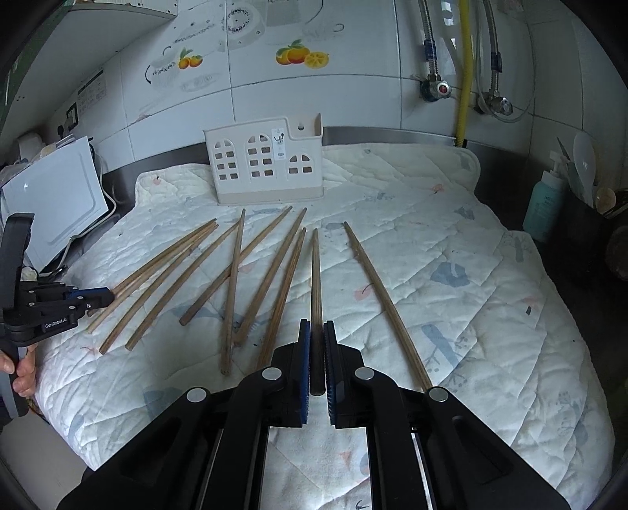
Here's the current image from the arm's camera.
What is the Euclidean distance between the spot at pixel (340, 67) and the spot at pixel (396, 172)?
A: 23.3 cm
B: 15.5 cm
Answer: A
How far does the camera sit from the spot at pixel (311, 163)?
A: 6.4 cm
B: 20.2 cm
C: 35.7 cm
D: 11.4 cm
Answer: C
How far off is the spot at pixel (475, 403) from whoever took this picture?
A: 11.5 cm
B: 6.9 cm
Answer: A
